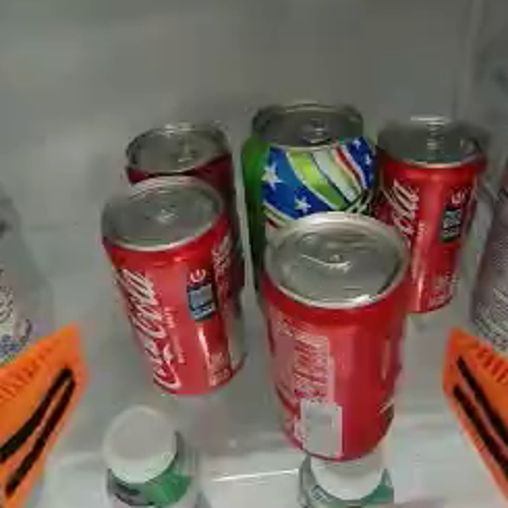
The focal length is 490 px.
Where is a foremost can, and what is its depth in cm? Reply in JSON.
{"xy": [339, 353], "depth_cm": 18.1}
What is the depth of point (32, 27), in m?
0.337
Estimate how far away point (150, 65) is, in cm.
36.1
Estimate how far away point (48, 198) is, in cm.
41.2
